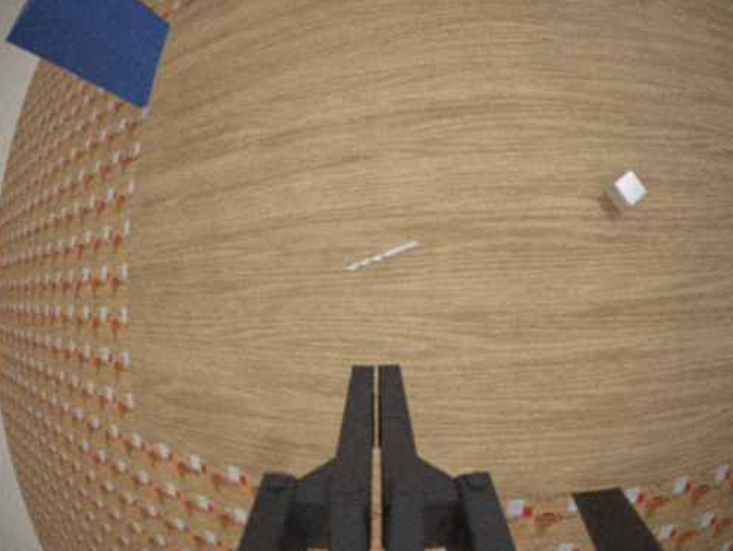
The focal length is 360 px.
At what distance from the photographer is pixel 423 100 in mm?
302

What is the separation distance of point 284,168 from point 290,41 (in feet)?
0.559

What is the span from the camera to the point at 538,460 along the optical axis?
0.832ft

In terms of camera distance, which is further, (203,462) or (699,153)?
(203,462)

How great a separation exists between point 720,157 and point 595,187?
0.544ft

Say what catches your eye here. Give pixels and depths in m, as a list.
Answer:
- cube (626, 191): 0.227 m

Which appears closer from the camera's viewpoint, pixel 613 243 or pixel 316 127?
pixel 613 243

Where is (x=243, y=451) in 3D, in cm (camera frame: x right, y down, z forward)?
(-13.3, 18.9, 33.4)

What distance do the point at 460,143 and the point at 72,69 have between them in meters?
1.748

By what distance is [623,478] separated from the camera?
0.227 metres

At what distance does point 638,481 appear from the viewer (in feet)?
0.727

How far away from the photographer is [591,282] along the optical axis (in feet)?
0.830

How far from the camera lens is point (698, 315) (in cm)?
21.8

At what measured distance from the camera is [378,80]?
1.039 feet

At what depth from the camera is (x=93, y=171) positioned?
157.2cm

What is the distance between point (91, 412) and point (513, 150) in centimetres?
223.1

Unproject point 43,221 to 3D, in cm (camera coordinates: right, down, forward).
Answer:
(-230.1, -39.2, 176.7)
